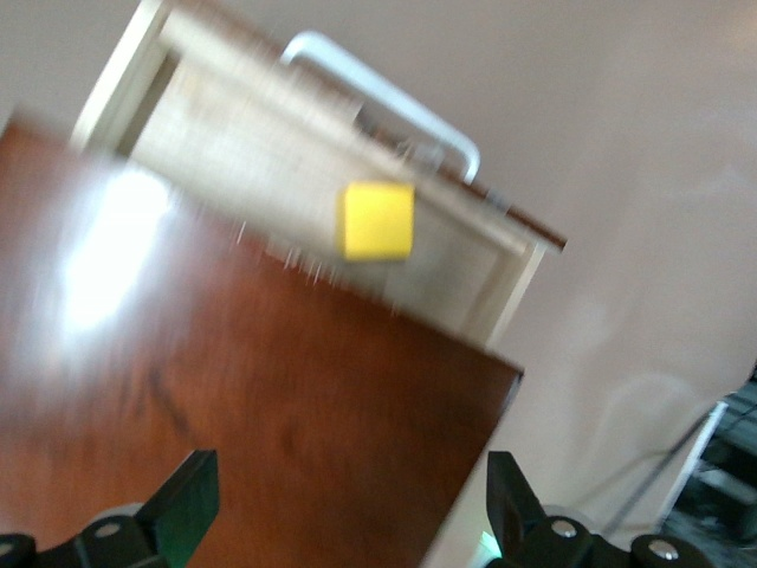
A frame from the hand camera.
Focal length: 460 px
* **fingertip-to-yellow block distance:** 23 cm.
